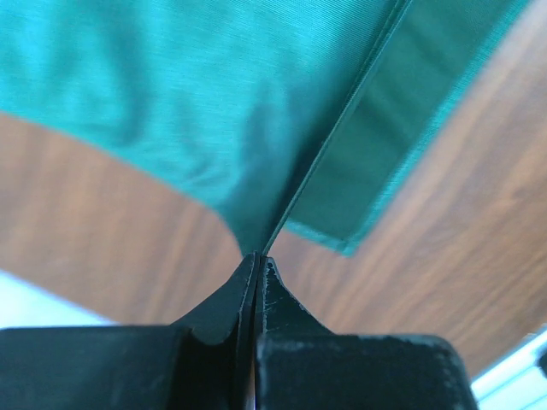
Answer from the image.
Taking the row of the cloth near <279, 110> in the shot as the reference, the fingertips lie below it.
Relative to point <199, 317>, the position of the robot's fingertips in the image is higher.
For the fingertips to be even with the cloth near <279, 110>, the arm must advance 2.8 in.
